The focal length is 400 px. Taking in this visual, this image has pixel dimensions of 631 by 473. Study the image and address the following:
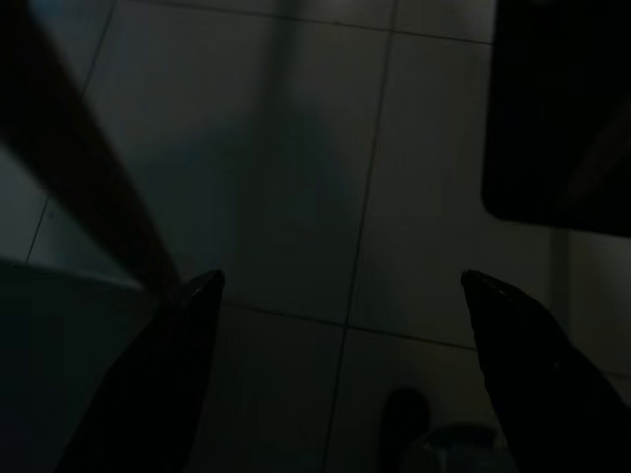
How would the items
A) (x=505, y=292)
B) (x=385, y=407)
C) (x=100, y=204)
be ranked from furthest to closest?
(x=385, y=407) → (x=100, y=204) → (x=505, y=292)

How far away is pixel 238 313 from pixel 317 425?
0.218 meters

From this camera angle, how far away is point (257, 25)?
850 mm

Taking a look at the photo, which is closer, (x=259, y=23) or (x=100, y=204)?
(x=100, y=204)

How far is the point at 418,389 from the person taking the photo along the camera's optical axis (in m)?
0.630

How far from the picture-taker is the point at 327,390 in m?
0.638

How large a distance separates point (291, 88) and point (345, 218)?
0.298 m

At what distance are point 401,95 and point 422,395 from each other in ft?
1.792

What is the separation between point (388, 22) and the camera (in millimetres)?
827

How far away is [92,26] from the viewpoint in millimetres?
858

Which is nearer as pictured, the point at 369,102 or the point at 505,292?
the point at 505,292

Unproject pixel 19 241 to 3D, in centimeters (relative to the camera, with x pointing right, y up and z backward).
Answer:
(-55.6, -1.5, -75.0)

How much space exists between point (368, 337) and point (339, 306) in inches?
2.66

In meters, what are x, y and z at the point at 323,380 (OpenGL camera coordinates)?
(0.010, -0.234, -0.642)

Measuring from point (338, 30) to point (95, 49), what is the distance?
0.511 metres

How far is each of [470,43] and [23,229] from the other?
3.085 feet

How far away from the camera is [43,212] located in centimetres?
76.4

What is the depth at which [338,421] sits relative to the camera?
62.6 centimetres

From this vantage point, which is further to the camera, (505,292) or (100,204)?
(100,204)

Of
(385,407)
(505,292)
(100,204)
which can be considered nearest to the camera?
(505,292)

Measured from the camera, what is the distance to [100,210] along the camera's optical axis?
0.953 feet

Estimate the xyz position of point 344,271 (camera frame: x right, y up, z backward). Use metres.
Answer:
(0.046, -0.064, -0.689)

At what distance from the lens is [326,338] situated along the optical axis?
660 mm
